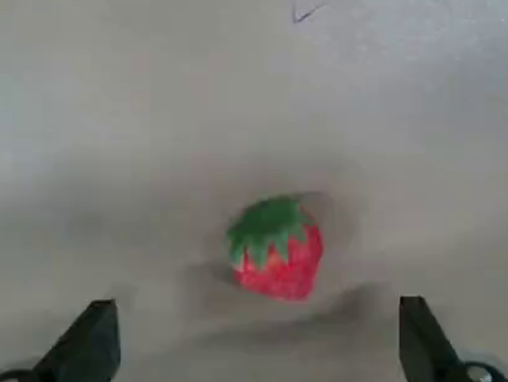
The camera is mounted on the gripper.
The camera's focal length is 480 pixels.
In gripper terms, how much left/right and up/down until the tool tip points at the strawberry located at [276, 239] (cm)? Right: 0.4 centimetres and up: 2.1 centimetres
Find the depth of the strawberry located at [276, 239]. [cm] 15.2 centimetres
